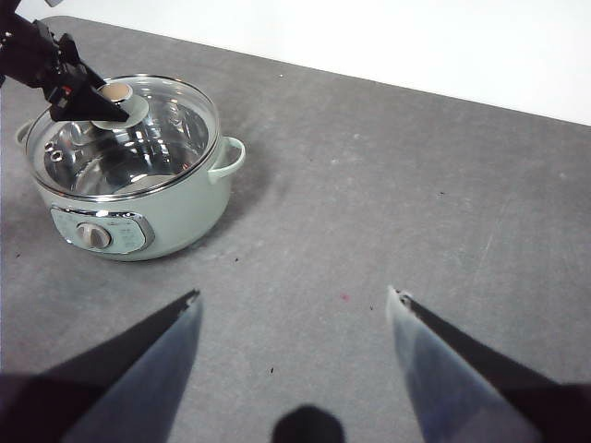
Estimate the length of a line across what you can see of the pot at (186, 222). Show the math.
Physical size ≈ 22.6 cm
Edge pixels: (51, 213), (219, 123)
Size in the image = √((219 − 51)² + (213 − 123)²) = 191 px
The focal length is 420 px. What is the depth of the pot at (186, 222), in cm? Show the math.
Distance = focal length × physical size / size in the image = 420 × 22.6 / 191 = 49.7 cm
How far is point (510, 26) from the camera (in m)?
0.717
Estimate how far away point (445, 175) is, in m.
0.689
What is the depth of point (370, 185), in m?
0.670
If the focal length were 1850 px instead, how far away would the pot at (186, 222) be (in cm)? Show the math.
Distance = focal length × physical size / size in the image = 1850 × 22.6 / 191 = 218.9 cm
